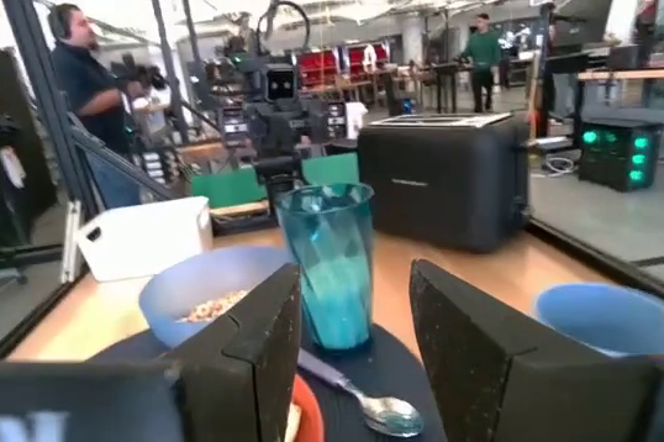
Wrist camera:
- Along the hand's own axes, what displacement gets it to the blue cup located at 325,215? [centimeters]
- right 0.1 cm, then down 5.9 cm, then forward 21.4 cm
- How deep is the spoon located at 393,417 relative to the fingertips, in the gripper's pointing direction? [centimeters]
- ~13.7 cm
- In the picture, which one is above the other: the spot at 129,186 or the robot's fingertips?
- the spot at 129,186
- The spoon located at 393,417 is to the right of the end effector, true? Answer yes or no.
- yes
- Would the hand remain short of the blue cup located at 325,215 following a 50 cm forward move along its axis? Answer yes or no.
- no
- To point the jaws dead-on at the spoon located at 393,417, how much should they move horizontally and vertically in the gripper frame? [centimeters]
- right 5.2 cm, then down 19.7 cm
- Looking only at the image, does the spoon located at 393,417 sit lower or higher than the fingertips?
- lower
